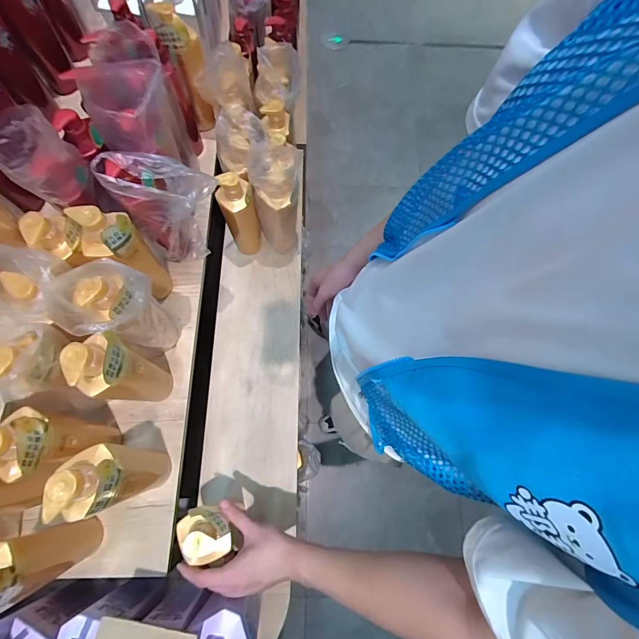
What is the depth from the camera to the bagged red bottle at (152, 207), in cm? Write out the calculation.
Opposite edges: (106, 152), (205, 255)
Real size across the view ≈ 25.2 cm
Size in the image = √((205 - 106)² + (255 - 152)²) = 143 px
Focal length ≈ 350 px
Distance from the camera = focal length · real size / size in the image = 350 · 25.2 / 143 = 61.7 cm
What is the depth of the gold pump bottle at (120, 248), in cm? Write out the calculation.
Opposite edges: (63, 211), (169, 273)
Real size across the view ≈ 20.9 cm
Size in the image = √((169 - 63)² + (273 - 211)²) = 123 px
Distance from the camera = focal length · real size / size in the image = 350 · 20.9 / 123 = 59.5 cm
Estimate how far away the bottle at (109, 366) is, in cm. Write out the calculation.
Opposite edges: (59, 362), (168, 366)
Real size across the view ≈ 16.6 cm
Size in the image = √((168 - 59)² + (366 - 362)²) = 109 px
Distance from the camera = focal length · real size / size in the image = 350 · 16.6 / 109 = 53.3 cm
